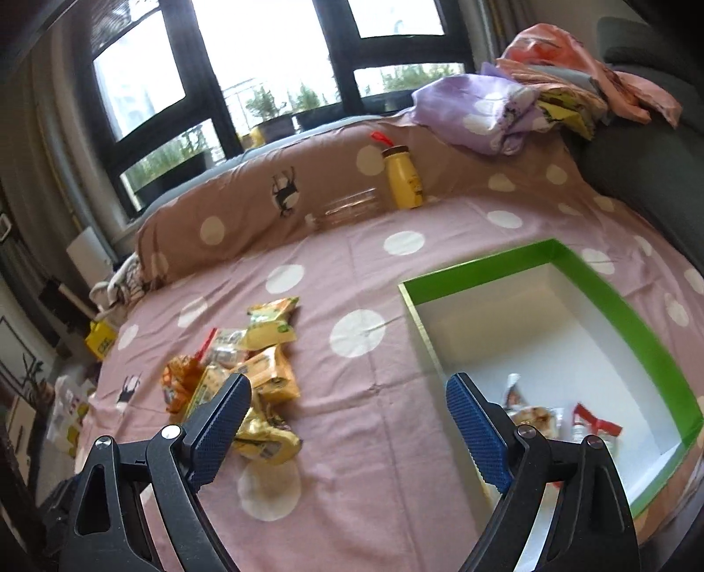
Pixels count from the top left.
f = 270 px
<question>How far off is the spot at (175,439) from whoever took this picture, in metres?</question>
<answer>Depth: 0.062 metres.</answer>
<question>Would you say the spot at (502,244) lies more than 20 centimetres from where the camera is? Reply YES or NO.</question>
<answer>YES</answer>
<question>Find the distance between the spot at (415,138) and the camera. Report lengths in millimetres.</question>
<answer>512 millimetres or so.</answer>
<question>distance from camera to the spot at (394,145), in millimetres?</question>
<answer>Maybe 522 millimetres.</answer>
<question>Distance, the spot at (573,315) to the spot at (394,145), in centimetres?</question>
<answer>It's about 48.5 centimetres.</answer>
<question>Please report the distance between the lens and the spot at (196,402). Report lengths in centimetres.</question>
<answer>The spot at (196,402) sits about 25.7 centimetres away.</answer>
